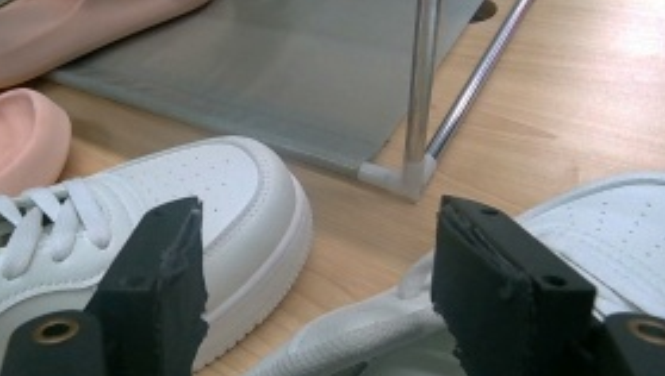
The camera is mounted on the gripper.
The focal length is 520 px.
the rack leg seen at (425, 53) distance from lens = 8.8 inches.
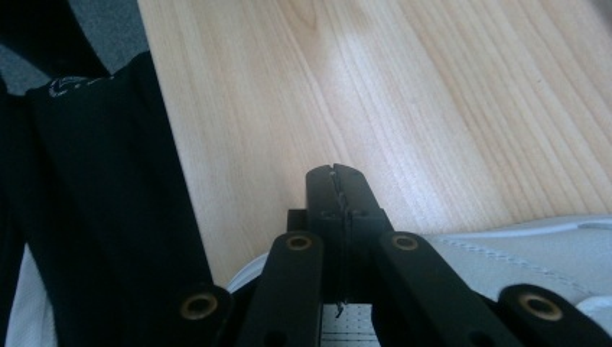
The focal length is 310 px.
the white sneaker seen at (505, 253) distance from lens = 6.2 inches.
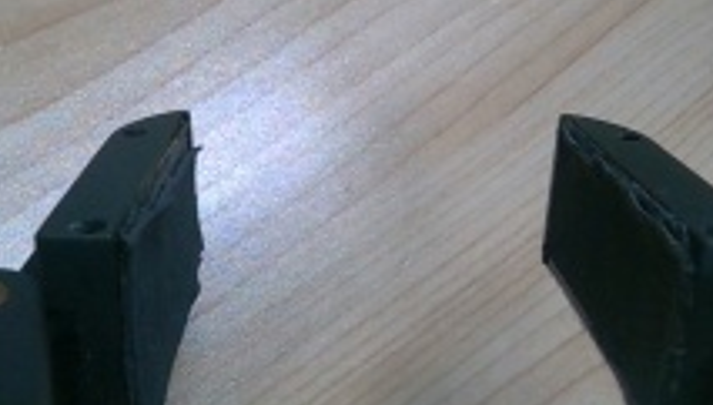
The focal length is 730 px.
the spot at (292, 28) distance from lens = 5.7 inches.
